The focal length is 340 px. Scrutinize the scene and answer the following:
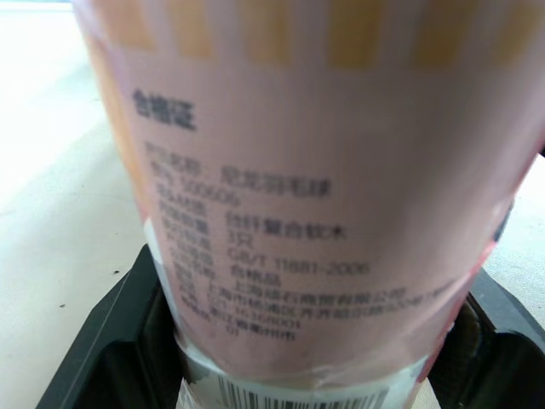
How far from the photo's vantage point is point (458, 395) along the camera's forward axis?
0.207 ft

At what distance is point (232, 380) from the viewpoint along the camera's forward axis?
0.06m

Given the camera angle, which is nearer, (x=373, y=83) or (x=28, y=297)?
(x=373, y=83)

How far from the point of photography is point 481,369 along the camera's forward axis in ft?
0.20

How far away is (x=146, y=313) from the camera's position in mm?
60

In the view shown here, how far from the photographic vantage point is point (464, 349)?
2.45 inches

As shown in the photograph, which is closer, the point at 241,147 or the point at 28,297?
the point at 241,147

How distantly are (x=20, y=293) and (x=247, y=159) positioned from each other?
0.11m

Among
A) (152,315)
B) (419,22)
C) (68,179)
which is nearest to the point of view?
(419,22)

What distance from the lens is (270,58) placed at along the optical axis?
1.43 inches

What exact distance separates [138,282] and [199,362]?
0.02 metres

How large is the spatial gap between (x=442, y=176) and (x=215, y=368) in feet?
0.16

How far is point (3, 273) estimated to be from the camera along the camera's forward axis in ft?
0.38

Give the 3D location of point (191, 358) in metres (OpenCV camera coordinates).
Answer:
(-0.016, 0.030, 0.064)

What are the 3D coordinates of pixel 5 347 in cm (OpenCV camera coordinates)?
(-7.7, 4.1, 9.4)

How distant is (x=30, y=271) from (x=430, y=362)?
12.9cm

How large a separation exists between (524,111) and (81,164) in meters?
0.19

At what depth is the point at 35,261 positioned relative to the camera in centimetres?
12.2

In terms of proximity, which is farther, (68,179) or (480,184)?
(68,179)

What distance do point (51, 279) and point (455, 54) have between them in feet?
0.43

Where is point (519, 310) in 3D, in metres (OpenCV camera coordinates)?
(0.045, 0.019, 0.060)

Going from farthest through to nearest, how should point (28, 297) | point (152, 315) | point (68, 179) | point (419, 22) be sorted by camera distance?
1. point (68, 179)
2. point (28, 297)
3. point (152, 315)
4. point (419, 22)

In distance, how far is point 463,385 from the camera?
0.204 ft
